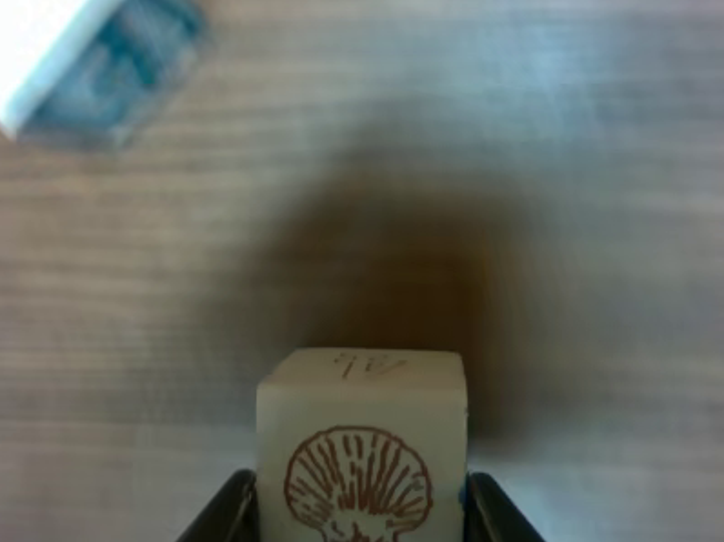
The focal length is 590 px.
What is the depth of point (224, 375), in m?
0.12
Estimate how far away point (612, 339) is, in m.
0.11
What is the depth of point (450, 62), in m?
0.10
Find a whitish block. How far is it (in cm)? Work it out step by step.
Pixel: (359, 406)
Endpoints: (259, 463), (464, 470)
Size in pixels = √((464 − 259)² + (470 − 463)²) = 205 px
Real size ≈ 3.0 cm
Depth = focal length × real size / size in pixels = 590 × 3.0 / 205 = 8.6 cm
